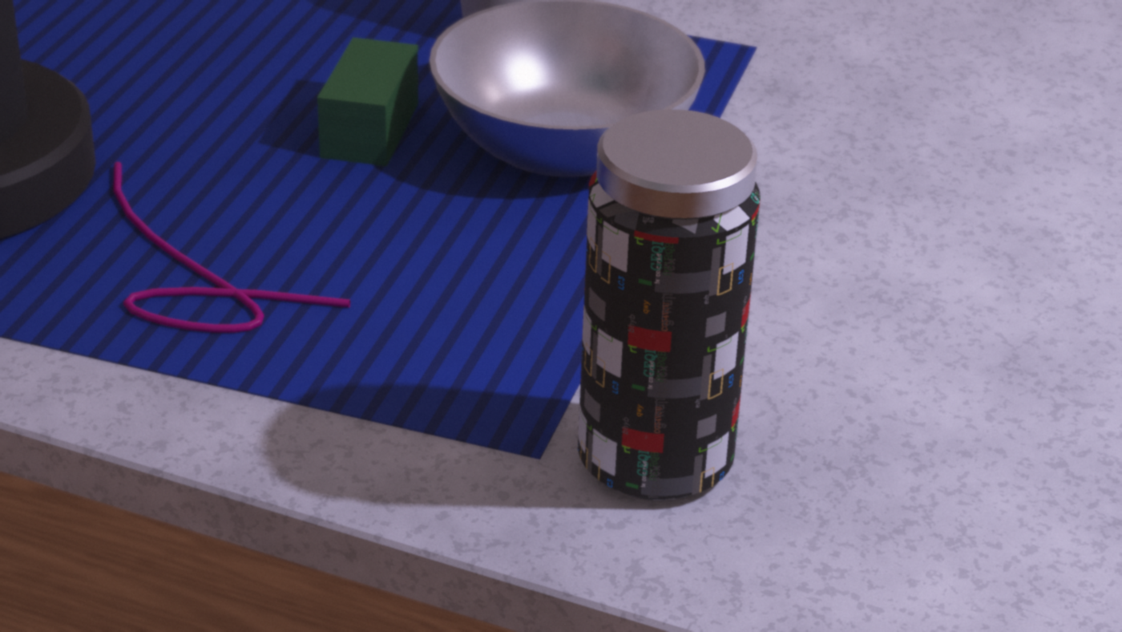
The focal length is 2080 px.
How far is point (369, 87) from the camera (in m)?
1.06
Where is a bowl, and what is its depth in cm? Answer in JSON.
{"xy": [560, 78], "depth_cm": 112.2}
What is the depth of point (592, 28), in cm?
112.0
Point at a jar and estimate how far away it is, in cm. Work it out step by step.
Pixel: (667, 301)
Edges: (646, 498), (682, 109)
Apparent span = √((682 - 646)² + (498 - 109)²) = 391 px
Real span ≈ 16.0 cm
Distance from the camera = focal length × real span / apparent span = 2080 × 16.0 / 391 = 85.1 cm
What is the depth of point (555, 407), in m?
0.91
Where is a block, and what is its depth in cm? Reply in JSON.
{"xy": [368, 101], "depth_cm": 105.1}
